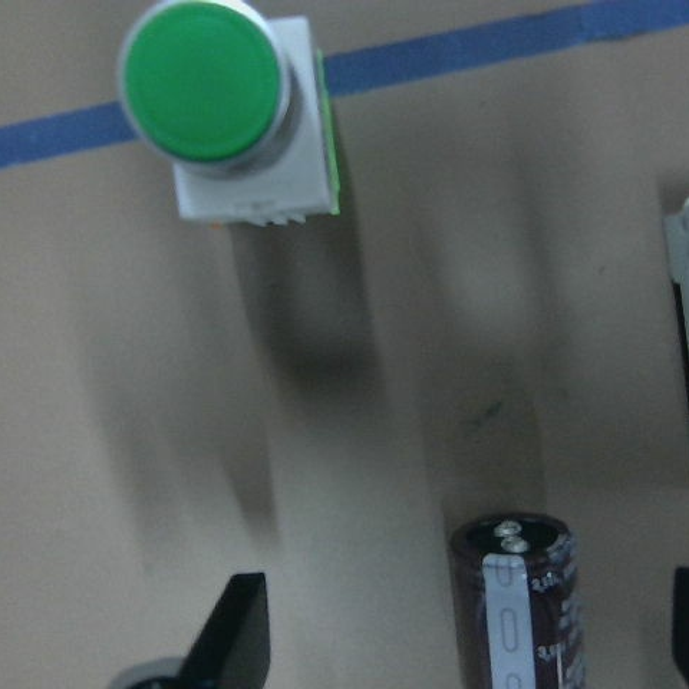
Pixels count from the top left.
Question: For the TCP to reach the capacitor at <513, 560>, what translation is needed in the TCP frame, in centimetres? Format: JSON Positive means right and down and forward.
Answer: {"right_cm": 1.1, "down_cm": -0.9, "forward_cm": -0.6}

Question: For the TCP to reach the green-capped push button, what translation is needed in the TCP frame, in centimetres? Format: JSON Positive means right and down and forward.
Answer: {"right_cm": -4.6, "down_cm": -10.7, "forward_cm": -4.4}

